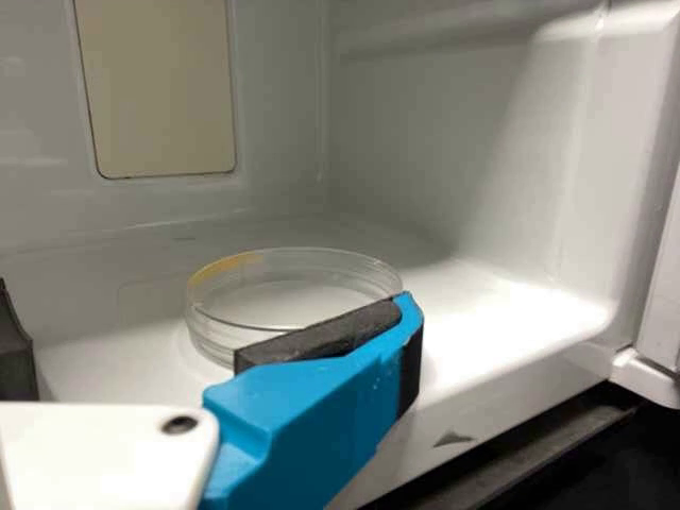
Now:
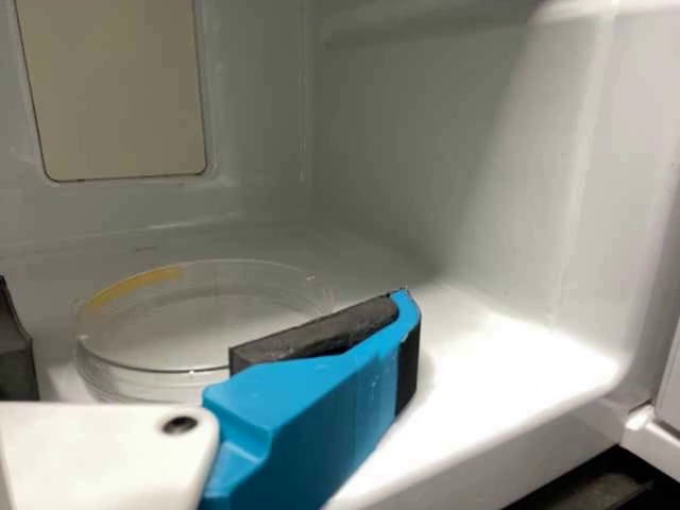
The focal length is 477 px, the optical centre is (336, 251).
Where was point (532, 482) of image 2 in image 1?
[544, 405]
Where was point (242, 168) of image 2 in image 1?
[266, 167]
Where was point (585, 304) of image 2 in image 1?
[580, 266]
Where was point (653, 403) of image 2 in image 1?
[634, 345]
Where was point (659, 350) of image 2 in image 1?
[638, 299]
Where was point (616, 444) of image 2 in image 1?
[605, 380]
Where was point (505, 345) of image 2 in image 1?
[515, 303]
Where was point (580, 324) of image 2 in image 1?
[575, 282]
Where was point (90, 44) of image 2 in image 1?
[138, 56]
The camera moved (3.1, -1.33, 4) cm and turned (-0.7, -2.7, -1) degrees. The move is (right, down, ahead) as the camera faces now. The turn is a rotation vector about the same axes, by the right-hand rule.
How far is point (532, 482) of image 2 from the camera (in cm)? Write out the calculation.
In image 1: (544, 405)
Lens distortion: small
With the camera's turn undone = (544, 405) rotated by (0.7, 2.7, 1) degrees = (568, 406)
Shift in y = 406 - 482 = -76 px
Pixels from centre = 406 - 251 = 155 px
Depth = (focal length * move down - pixels from centre * move ahead) / shift = (477 * (-1.33) - 155 * 4) / (-76) = (-634.41 - 620) / (-76) = -1254.41 / (-76) = 16.5 cm
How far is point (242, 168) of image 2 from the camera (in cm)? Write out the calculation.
In image 1: (266, 167)
Lens distortion: small
With the camera's turn undone = (266, 167) rotated by (0.7, 2.7, 1) degrees = (290, 160)
Shift in x = 290 - 242 = 48 px
Pixels from centre = 290 - 336 = -46 px
Depth = (focal length * move right - pixels from centre * move ahead) / shift = (477 * 3.1 - (-46) * 4) / 48 = (1478.7 - (-184)) / 48 = 1662.7 / 48 = 34.6 cm
